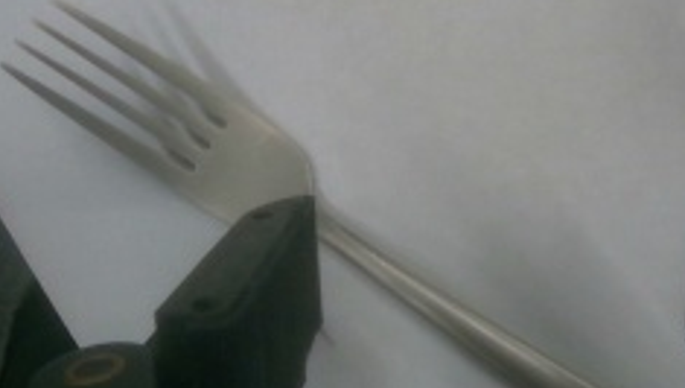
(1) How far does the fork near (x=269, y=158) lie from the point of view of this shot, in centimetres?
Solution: about 15 centimetres
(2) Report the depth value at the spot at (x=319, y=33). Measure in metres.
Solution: about 0.15 metres
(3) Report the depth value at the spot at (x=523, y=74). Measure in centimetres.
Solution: about 14 centimetres
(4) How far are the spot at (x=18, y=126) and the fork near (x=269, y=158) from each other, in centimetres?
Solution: about 6 centimetres
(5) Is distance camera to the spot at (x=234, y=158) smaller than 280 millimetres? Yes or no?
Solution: yes
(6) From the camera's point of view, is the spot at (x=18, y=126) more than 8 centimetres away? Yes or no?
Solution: yes
